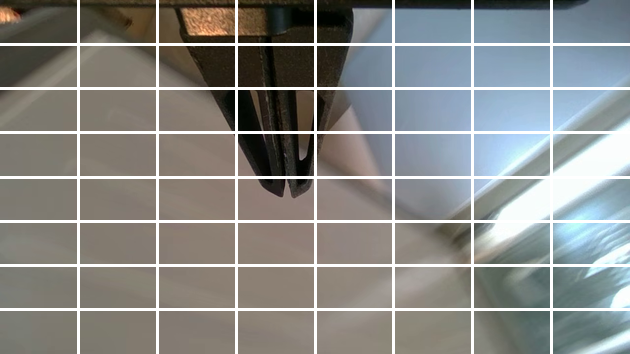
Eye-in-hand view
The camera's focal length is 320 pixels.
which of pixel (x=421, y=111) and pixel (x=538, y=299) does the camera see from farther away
Pixel (x=421, y=111).

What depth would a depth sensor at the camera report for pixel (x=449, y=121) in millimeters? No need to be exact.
Around 604 millimeters.

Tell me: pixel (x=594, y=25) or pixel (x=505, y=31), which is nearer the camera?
Pixel (x=594, y=25).

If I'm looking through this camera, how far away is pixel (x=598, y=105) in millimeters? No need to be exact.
Around 413 millimeters.

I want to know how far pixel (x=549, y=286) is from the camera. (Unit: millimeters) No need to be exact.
Around 454 millimeters.

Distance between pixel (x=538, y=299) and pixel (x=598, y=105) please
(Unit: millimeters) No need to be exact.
Around 281 millimeters.

